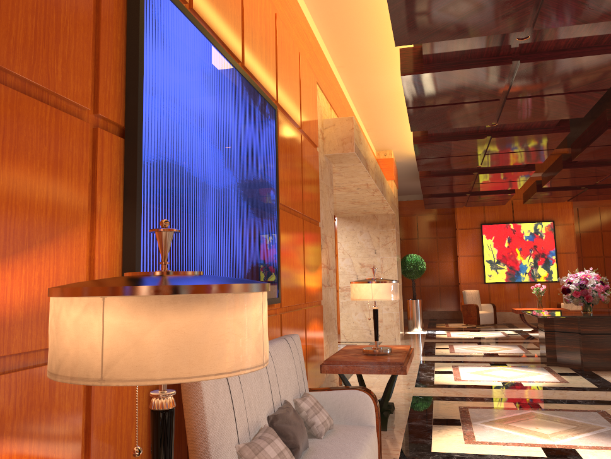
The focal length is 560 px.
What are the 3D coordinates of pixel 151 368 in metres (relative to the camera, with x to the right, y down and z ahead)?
(-0.27, 0.24, 0.98)

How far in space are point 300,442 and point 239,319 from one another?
1.95 meters

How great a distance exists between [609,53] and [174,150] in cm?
445

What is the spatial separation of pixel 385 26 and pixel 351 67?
4.17 feet

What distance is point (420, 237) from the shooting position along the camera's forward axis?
18.9 meters

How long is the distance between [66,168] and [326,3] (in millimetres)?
4665

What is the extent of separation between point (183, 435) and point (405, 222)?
17044mm

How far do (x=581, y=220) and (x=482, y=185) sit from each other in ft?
24.9

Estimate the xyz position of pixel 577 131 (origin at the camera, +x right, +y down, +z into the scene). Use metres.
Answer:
(5.46, -1.97, 11.19)

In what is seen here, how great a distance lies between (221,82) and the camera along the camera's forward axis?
3.05 meters

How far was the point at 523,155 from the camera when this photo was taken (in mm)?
9270

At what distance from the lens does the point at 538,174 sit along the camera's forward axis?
15.9 meters

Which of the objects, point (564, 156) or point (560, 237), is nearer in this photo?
point (564, 156)

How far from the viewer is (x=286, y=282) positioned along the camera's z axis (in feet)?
14.5

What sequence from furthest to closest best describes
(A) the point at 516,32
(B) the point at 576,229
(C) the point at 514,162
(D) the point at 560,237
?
(B) the point at 576,229
(D) the point at 560,237
(C) the point at 514,162
(A) the point at 516,32

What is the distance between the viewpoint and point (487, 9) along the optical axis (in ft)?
13.7

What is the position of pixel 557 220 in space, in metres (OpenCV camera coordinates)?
(7.17, -0.27, 15.96)

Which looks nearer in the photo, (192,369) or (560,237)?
(192,369)

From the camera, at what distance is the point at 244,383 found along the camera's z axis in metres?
2.57

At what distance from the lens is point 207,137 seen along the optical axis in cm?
283

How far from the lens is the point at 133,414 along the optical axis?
84.9 inches

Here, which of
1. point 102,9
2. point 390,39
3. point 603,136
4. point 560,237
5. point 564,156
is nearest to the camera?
point 102,9

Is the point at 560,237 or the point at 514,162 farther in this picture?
the point at 560,237
